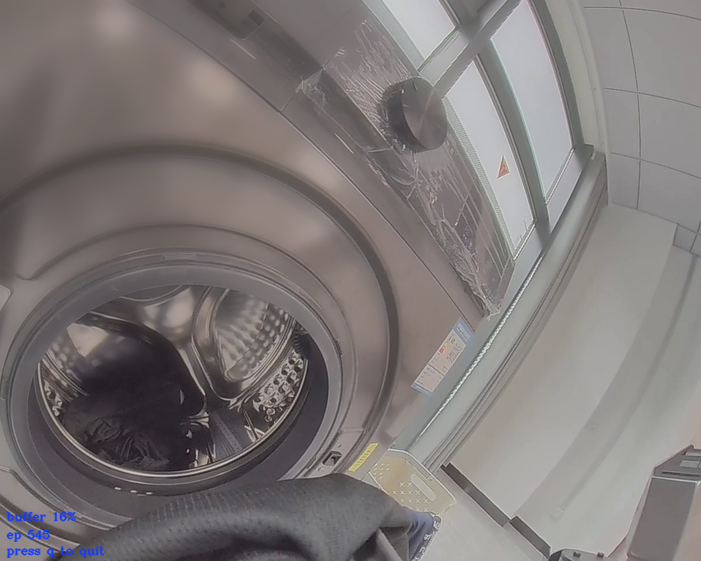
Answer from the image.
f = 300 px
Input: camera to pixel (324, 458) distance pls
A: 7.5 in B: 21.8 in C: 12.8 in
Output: C: 12.8 in
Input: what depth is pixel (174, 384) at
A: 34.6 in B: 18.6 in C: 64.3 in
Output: B: 18.6 in
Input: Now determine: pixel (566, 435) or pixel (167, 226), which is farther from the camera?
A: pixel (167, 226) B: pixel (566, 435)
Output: B: pixel (566, 435)
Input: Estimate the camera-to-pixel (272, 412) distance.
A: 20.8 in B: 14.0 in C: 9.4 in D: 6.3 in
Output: A: 20.8 in
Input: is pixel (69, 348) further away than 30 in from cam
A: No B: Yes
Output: A: No
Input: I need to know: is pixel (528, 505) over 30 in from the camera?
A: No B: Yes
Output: B: Yes
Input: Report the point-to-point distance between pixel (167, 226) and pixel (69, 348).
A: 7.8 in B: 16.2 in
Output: B: 16.2 in
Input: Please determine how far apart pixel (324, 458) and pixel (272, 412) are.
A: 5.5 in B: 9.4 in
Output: B: 9.4 in
